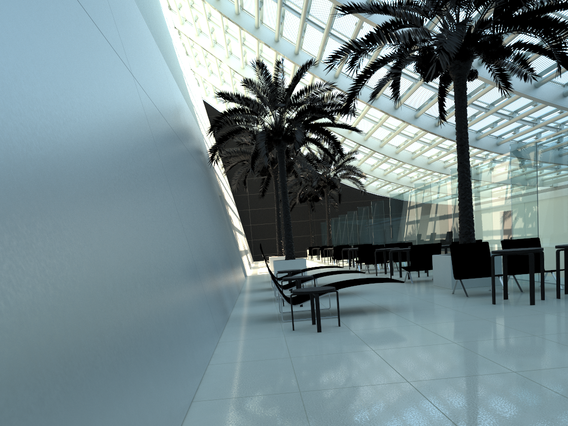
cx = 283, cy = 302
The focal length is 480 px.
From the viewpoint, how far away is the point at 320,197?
34808 millimetres

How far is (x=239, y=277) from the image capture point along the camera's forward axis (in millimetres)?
14014

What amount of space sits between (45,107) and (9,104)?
0.44 m

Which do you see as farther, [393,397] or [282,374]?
[282,374]

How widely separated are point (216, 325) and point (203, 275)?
0.73 m

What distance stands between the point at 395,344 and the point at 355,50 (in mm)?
6797

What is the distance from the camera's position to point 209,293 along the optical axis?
6.41 meters

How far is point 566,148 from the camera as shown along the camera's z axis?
823 centimetres

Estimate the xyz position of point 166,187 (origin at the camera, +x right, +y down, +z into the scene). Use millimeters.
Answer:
(-1346, -1316, 5524)

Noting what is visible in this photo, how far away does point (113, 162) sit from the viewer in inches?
137

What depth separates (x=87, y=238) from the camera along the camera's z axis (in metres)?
2.45

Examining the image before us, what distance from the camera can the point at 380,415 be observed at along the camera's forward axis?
9.87ft

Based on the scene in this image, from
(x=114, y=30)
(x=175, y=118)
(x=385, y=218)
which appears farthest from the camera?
(x=385, y=218)

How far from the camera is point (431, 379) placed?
367cm

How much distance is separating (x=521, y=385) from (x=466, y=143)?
7454 millimetres

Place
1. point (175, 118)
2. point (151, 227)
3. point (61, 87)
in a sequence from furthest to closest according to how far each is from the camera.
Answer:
point (175, 118), point (151, 227), point (61, 87)

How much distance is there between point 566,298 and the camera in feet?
23.3

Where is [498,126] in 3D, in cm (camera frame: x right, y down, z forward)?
(845, -694, 1905)

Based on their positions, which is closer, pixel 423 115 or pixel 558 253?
pixel 558 253

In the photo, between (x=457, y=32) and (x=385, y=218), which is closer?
(x=457, y=32)

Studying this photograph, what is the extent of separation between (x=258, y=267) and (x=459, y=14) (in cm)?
1947

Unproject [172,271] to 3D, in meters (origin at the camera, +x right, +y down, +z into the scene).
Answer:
(-1.01, -0.29, 4.38)

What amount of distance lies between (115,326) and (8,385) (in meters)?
1.06
